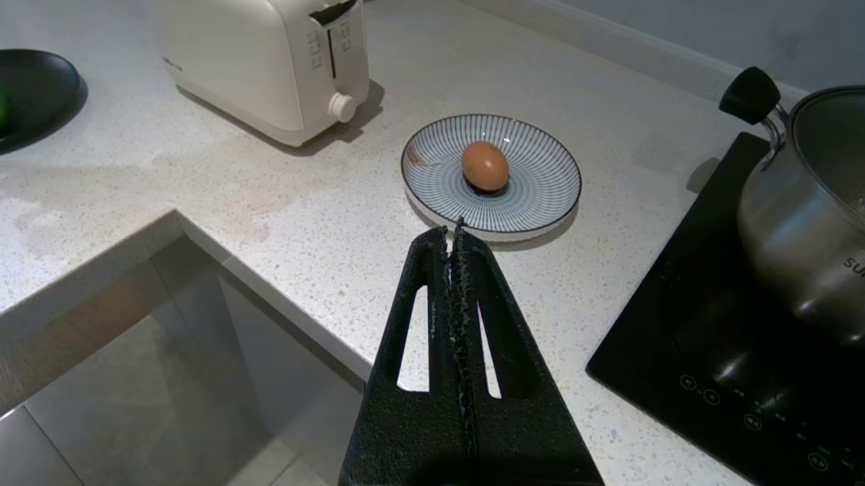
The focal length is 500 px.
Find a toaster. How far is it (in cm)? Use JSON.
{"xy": [263, 48], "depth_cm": 44.9}
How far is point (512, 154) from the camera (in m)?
0.548
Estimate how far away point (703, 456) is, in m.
0.357
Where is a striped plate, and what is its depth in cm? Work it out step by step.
Position in the image: (512, 216)
Opposite edges: (405, 148), (575, 204)
Apparent span = sqrt((575 - 405)^2 + (204 - 148)^2) = 179 px
True span ≈ 18.3 cm
Depth = focal length * true span / apparent span = 500 * 18.3 / 179 = 51.1 cm
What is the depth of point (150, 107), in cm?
58.7
